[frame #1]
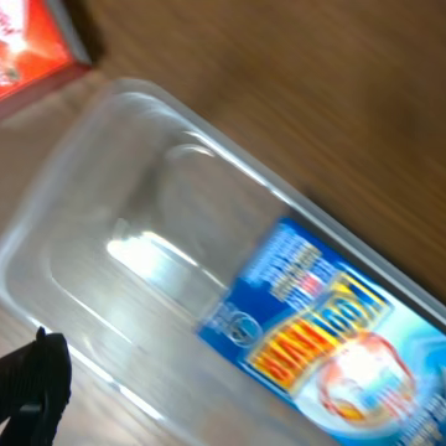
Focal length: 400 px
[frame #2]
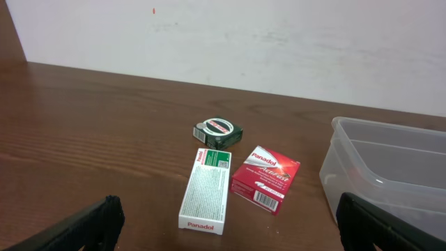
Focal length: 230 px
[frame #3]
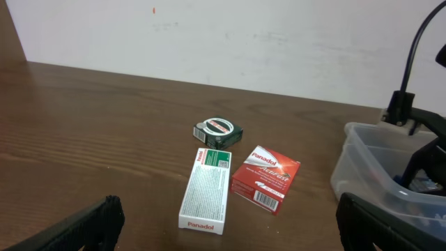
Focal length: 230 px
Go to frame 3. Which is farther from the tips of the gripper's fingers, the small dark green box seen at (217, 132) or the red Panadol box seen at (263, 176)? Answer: small dark green box
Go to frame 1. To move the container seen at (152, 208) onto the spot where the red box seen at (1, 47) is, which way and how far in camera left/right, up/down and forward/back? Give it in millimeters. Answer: left 84, then up 100, then back 40
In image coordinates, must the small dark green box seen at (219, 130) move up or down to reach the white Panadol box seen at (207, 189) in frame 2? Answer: down
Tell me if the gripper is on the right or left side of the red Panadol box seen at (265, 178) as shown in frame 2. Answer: left
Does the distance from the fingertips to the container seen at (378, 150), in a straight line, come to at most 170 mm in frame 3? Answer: no
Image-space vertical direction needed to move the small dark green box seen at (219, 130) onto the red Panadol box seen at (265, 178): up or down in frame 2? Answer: down
